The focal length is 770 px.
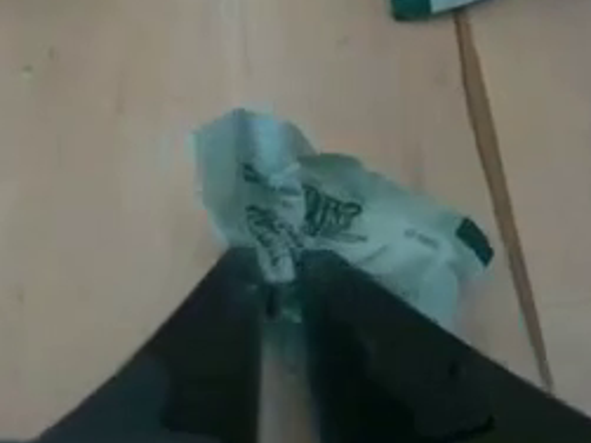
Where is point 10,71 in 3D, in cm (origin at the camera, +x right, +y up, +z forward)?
(-4.9, 2.5, 12.4)

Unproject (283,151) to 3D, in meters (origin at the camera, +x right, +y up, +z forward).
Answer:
(-0.002, 0.010, 0.114)

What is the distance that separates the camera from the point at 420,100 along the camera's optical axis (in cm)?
12.9

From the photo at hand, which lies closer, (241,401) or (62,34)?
(241,401)

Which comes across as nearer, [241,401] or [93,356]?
[241,401]

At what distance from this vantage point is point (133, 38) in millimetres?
128

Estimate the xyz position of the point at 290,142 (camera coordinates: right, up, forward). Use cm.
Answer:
(-0.1, 1.2, 11.6)

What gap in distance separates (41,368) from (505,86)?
0.09 m

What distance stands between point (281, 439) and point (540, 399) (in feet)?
0.16

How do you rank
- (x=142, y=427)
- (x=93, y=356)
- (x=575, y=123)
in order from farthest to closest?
1. (x=575, y=123)
2. (x=93, y=356)
3. (x=142, y=427)

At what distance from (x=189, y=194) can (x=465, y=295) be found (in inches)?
1.73

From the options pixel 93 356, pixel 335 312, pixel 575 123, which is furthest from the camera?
pixel 575 123

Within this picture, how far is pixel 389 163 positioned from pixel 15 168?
60mm

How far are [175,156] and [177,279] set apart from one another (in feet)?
0.07

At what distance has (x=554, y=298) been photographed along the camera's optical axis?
11.9cm

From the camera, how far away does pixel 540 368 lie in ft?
0.38

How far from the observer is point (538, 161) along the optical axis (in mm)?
127

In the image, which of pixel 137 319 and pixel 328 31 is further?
pixel 328 31

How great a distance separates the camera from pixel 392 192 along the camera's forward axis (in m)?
0.12

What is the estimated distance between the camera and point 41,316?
0.11m

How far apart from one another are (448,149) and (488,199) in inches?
0.40

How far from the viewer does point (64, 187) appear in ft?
0.39

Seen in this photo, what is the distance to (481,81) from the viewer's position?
13.1 centimetres
